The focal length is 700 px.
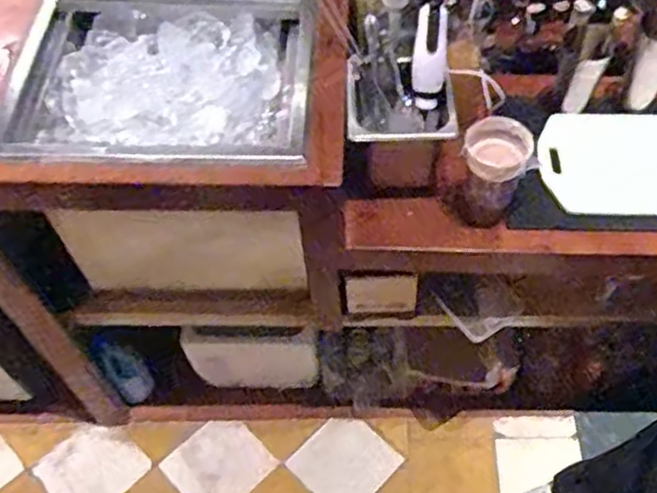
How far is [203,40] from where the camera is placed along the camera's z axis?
1.153 meters

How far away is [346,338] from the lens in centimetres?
165.1

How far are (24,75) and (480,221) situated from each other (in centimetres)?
73.6

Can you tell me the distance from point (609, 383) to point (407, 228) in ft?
2.414

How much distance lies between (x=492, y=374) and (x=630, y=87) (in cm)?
68.3

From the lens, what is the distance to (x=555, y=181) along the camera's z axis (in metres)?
1.120

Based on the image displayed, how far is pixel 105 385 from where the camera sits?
165.5 cm

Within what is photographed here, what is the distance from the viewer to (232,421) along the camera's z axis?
5.456 ft

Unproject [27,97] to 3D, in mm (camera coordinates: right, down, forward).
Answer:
(-438, -215, 1095)

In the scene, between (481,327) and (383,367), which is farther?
(383,367)

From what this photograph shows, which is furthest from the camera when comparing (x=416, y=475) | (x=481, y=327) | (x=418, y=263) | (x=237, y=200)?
(x=416, y=475)

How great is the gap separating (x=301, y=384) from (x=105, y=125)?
2.691ft

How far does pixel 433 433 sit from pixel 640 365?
1.629 feet

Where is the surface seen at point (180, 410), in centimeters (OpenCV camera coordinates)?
(-35.0, 39.5, 168.3)

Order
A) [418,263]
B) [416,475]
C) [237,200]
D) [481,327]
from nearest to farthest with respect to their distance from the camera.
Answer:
[237,200] < [418,263] < [481,327] < [416,475]

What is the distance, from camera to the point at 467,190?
109.7 centimetres

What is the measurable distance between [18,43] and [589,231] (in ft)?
3.078

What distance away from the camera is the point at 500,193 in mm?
1076

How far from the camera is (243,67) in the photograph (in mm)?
1104

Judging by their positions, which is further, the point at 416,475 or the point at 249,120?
the point at 416,475

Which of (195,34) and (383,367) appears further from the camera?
(383,367)

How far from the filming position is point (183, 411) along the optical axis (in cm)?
168.6

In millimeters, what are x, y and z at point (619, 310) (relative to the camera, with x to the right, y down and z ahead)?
(545, 119, 1247)
